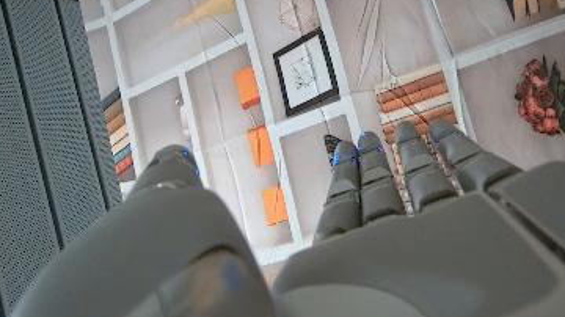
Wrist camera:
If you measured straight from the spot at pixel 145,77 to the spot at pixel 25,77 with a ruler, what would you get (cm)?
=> I get 94.4 centimeters.
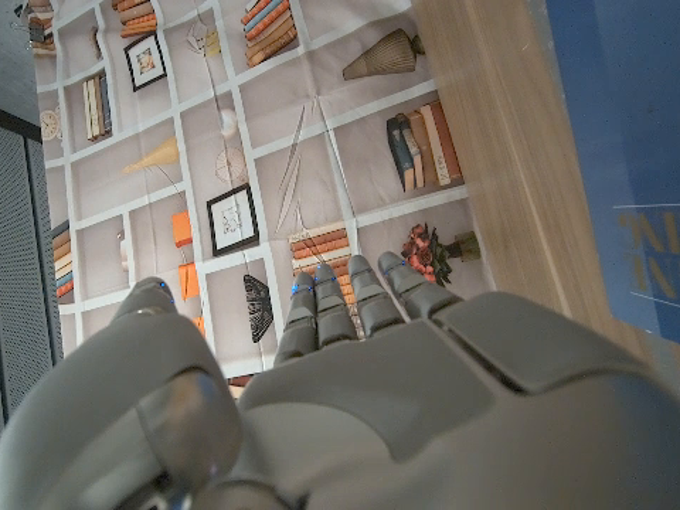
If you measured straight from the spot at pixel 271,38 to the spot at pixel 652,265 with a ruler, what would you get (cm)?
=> I get 64.3 centimeters.
